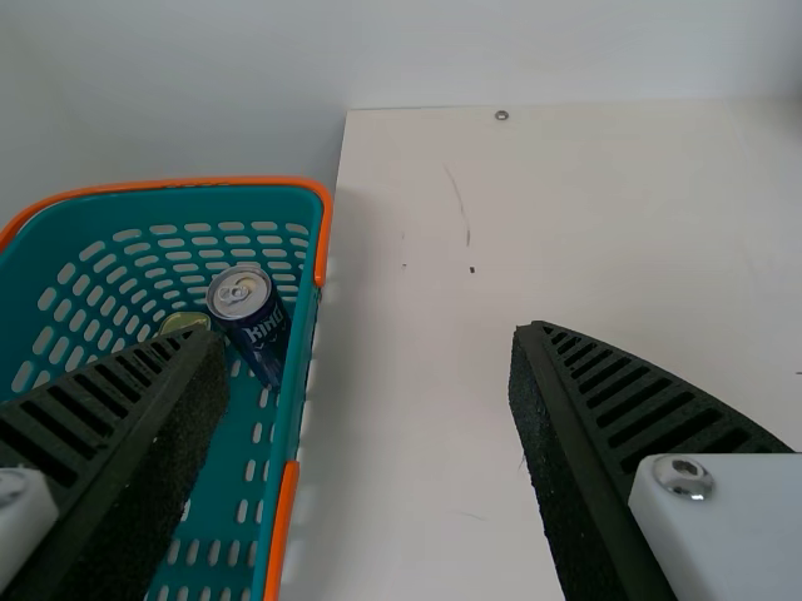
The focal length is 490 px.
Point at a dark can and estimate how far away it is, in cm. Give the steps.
Location: (243, 301)
Endpoints: (231, 342), (282, 305)
Apparent span = √((282 − 231)² + (342 − 305)²) = 63 px
True span ≈ 5.3 cm
Depth = focal length × true span ÷ apparent span = 490 × 5.3 ÷ 63 = 41.2 cm
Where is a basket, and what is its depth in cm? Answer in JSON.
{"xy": [98, 262], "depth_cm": 46.8}
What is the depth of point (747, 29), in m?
0.460
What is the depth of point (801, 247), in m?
0.409
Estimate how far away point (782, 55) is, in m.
0.479
